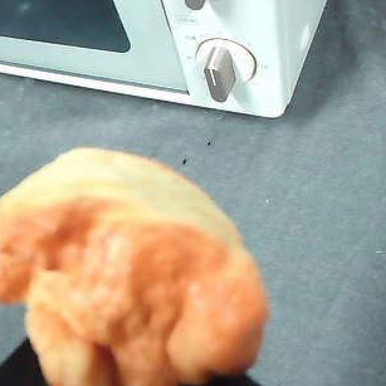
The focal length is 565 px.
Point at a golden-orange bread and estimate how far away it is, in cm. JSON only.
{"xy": [123, 290], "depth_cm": 7.7}
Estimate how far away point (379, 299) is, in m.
0.318
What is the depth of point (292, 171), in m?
0.373
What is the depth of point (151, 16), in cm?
33.6
